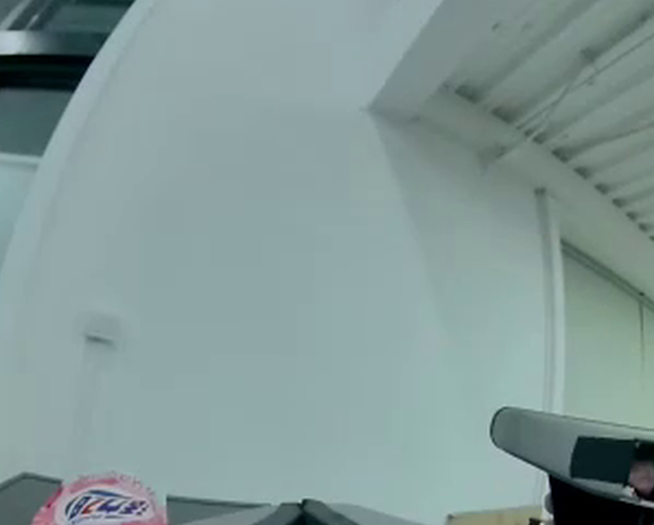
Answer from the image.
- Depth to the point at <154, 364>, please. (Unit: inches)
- 33.3 inches
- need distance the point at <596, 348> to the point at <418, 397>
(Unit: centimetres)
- 164.0 centimetres
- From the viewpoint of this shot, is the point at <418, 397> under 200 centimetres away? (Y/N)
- Y
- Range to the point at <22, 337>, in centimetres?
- 72.4 centimetres
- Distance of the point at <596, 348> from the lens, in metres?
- 1.864 metres
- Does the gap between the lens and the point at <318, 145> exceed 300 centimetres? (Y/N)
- N
